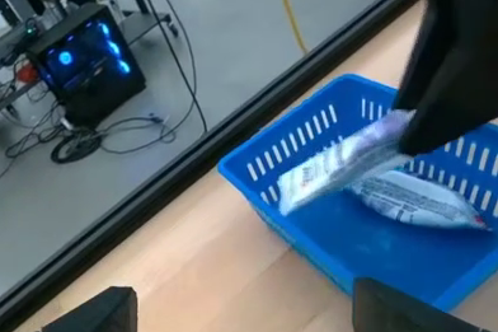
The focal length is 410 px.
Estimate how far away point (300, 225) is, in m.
0.276
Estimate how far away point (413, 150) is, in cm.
18.2
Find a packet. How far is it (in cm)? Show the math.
Location: (410, 199)
Edges: (413, 224), (428, 181)
Size in pixels = √((428 − 413)² + (224 − 181)²) = 46 px
Physical size ≈ 2.6 cm
Distance = focal length × physical size ÷ size in pixels = 410 × 2.6 ÷ 46 = 23.2 cm
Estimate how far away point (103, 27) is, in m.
2.240
